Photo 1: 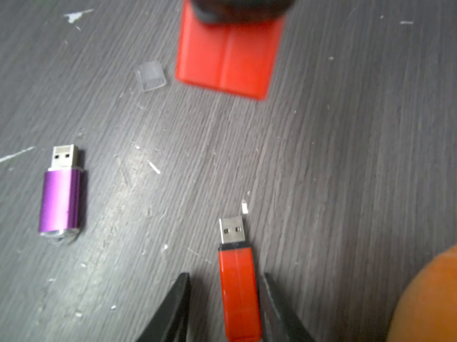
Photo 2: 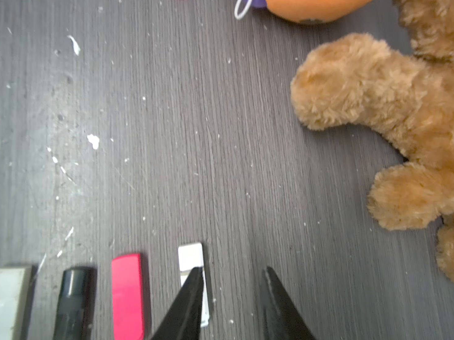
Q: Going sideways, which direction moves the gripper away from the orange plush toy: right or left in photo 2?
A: left
